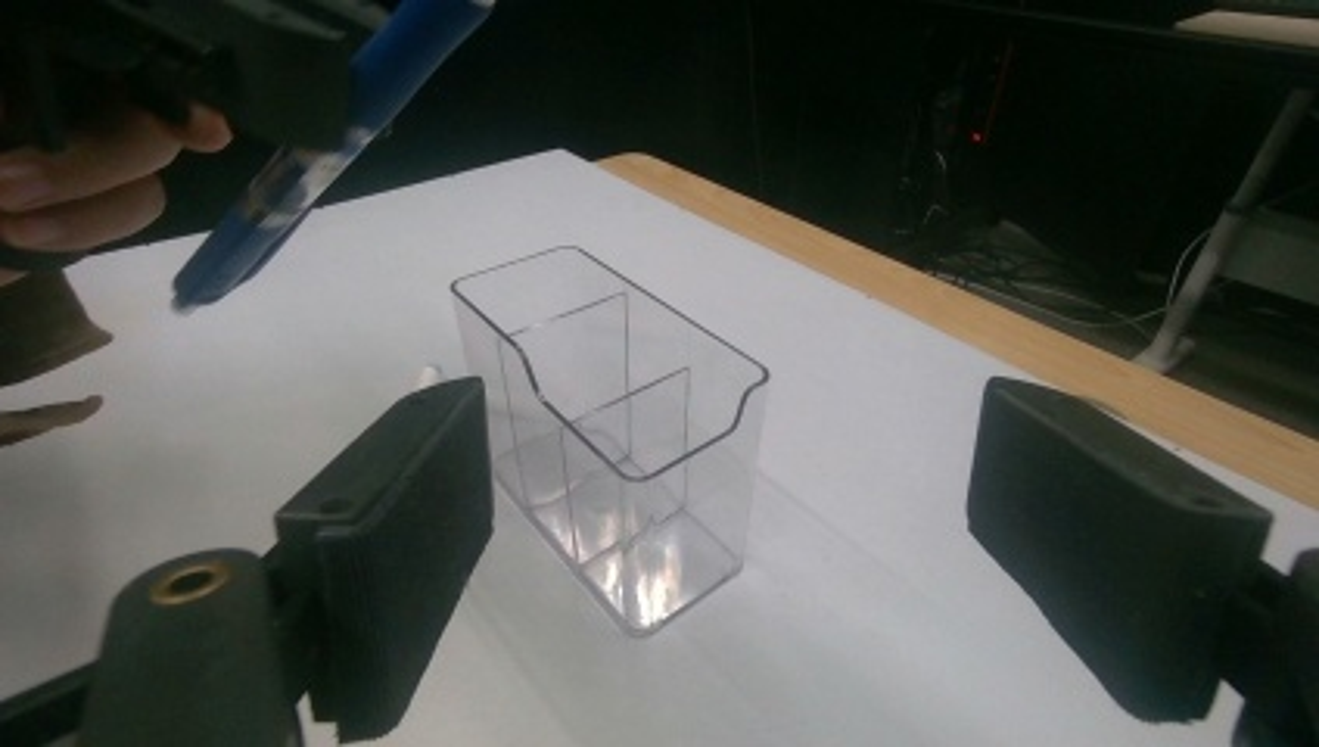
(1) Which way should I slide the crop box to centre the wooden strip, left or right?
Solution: right
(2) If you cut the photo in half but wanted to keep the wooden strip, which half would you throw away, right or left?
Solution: left
